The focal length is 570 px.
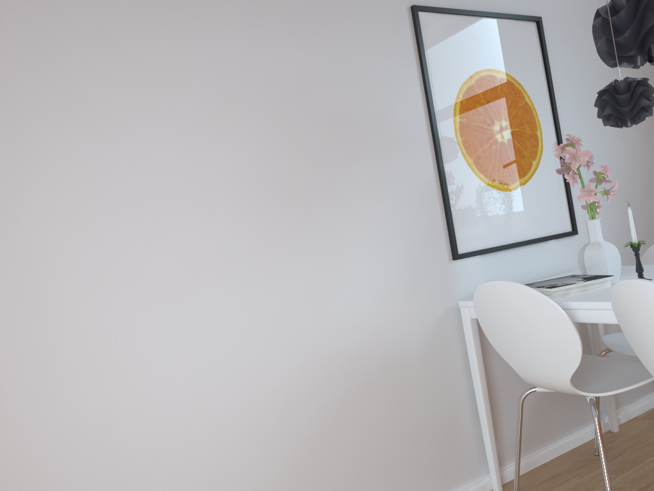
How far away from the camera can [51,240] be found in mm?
1565

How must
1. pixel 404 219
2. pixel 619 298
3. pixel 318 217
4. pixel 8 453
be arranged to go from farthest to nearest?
pixel 404 219 → pixel 318 217 → pixel 619 298 → pixel 8 453

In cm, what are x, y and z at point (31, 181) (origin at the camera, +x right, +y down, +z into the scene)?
(-82, -18, 155)

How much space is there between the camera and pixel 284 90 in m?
1.99

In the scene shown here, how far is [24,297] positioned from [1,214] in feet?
0.76

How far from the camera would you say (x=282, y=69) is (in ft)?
6.54

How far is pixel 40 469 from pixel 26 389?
218mm

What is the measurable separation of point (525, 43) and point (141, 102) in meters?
1.84

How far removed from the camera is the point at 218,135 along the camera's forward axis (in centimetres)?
185

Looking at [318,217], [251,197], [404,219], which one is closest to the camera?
[251,197]

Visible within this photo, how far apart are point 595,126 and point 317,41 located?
5.34 feet

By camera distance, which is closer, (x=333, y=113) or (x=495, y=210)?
(x=333, y=113)

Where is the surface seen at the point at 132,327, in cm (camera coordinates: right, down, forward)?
(-57, 24, 166)

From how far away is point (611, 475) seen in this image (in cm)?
228

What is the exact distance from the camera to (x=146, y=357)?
5.49 ft

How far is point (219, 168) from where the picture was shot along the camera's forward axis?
1.84 meters

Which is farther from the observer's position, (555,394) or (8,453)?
(555,394)

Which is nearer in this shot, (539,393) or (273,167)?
(273,167)

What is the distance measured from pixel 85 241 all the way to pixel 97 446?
1.90 ft

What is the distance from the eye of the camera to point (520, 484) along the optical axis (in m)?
2.33

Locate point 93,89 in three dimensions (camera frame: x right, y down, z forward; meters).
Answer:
(-0.69, -0.46, 1.66)

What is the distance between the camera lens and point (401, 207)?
2.22m

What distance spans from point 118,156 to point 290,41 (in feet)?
2.48
